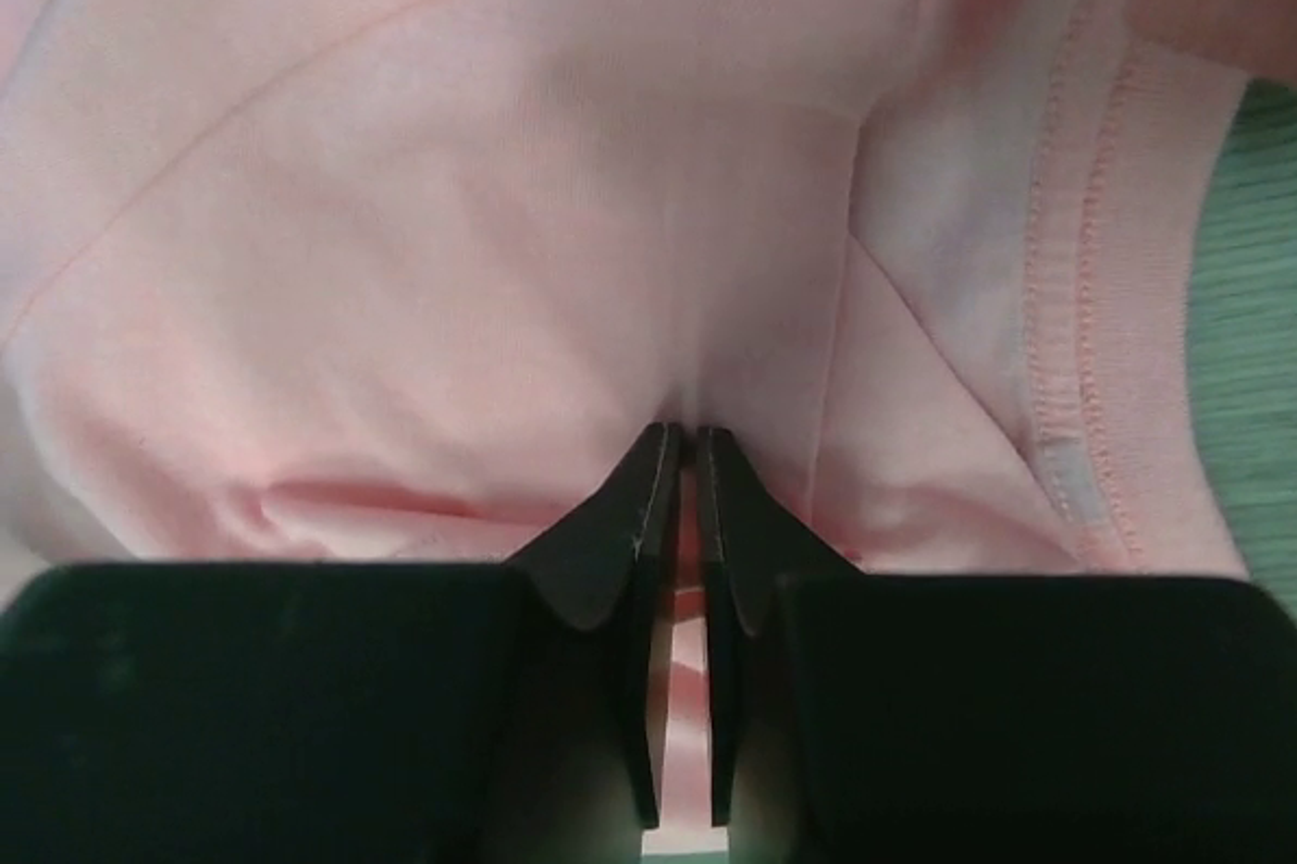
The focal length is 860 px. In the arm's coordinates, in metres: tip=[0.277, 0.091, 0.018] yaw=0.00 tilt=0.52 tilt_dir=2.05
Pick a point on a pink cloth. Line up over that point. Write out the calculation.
Pink cloth: pixel (442, 157)
Where the gripper would land: (683, 449)
Offset right in the picture: about -0.036 m
Offset up in the picture: about 0.050 m
Picture right, in the arm's axes = (cos(yaw), sin(yaw)) = (cos(0.00), sin(0.00)) = (1.000, 0.000)
Picture up, in the arm's axes = (-sin(yaw), cos(yaw)) = (0.000, 1.000)
Move = offset right * picture right + offset up * picture up = -0.036 * (1.000, 0.000) + 0.050 * (0.000, 1.000) = (-0.036, 0.050) m
New position = tip + move = (0.277, 0.091) + (-0.036, 0.050) = (0.241, 0.141) m
Length of the move = sqrt((-0.036)^2 + 0.050^2) = 0.062 m
Lined up to begin with (within 0.02 m)? 0.062 >= 0.02, so no
